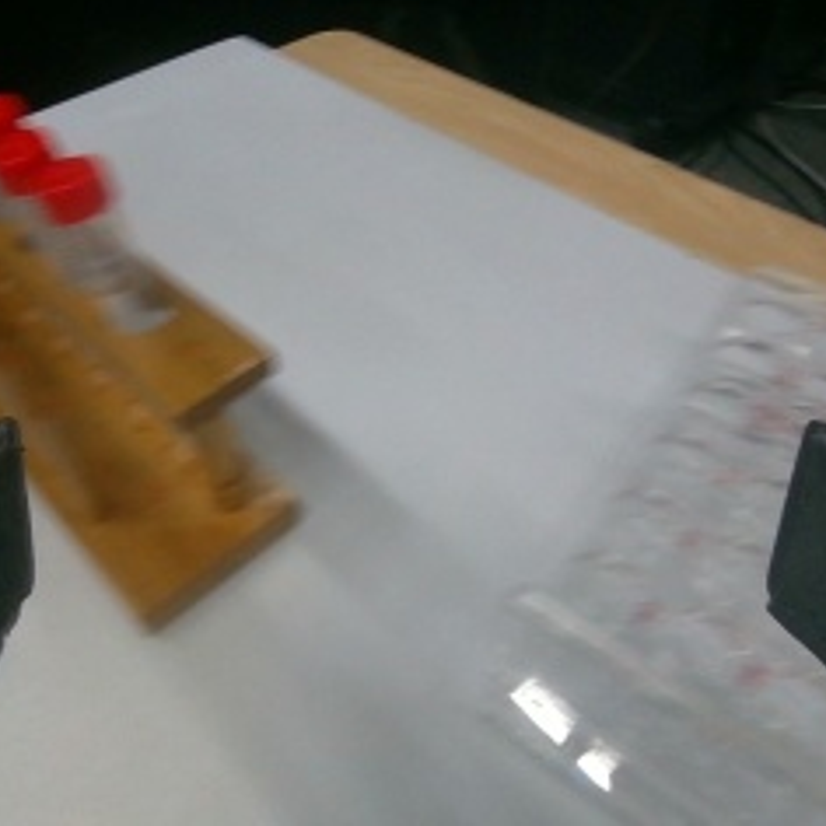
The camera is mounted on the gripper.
[INFO] estimated width of the red screw cap at pixel (71, 187): 0.7 inches
[INFO] front-most of the wooden rack, the red screw cap at pixel (71, 187): the red screw cap
